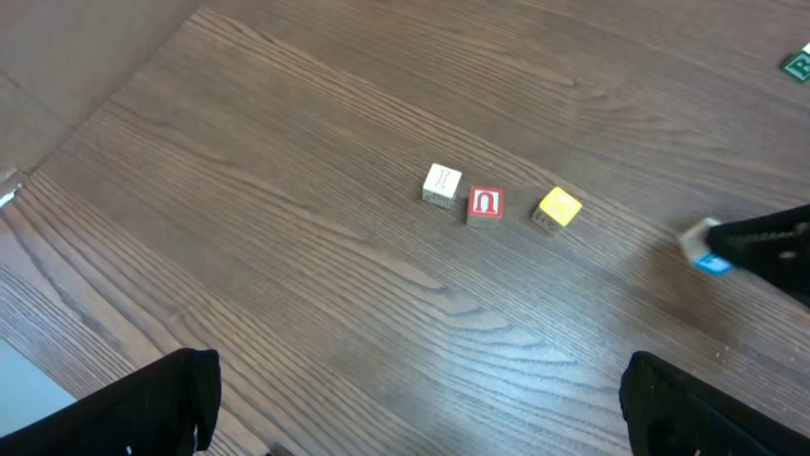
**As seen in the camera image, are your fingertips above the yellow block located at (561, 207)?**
No.

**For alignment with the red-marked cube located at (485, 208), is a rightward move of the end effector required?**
yes

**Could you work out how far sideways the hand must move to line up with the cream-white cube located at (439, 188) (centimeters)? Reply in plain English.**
The left/right displacement of the cream-white cube located at (439, 188) relative to the tool tip is 3.2 centimeters to the right.

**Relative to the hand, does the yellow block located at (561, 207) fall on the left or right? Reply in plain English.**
To grasp the yellow block located at (561, 207), the jaws have to slide right.

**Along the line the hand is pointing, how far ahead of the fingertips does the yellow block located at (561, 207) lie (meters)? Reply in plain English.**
Depth-wise, along the approach, the yellow block located at (561, 207) lies in front of the fingers by 0.281 meters.

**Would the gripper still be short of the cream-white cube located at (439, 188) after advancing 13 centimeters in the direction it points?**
yes

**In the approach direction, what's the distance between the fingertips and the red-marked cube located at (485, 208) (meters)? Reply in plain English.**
Ignoring sideways offset, the red-marked cube located at (485, 208) is ahead of the fingertips along the gripper's pointing direction by 0.283 meters.

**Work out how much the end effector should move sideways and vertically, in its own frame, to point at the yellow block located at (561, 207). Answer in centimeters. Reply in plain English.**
The in-plane displacement from the gripper axis to the yellow block located at (561, 207) amounts to 14.4 centimeters to the right and 7.8 centimeters down.

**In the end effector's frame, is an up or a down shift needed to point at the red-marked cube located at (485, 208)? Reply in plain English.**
In the tool frame, the vertical direction toward the red-marked cube located at (485, 208) is down.

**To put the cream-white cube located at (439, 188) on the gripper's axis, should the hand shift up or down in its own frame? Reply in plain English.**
In the tool frame, the vertical direction toward the cream-white cube located at (439, 188) is down.

